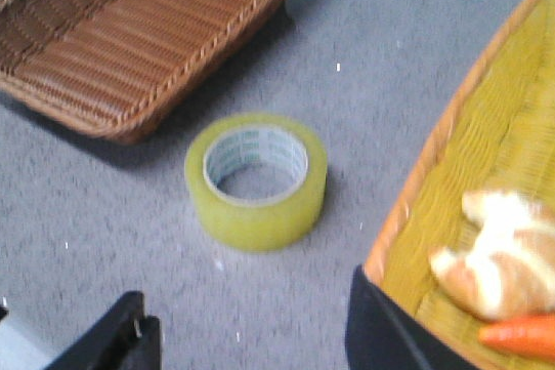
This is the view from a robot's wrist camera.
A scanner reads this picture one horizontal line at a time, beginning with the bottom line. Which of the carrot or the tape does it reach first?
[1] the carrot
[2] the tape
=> 1
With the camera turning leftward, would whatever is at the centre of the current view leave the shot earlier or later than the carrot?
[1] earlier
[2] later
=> 2
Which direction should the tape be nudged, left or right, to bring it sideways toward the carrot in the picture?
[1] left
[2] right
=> 2
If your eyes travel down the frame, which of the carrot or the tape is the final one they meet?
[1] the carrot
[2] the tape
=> 1
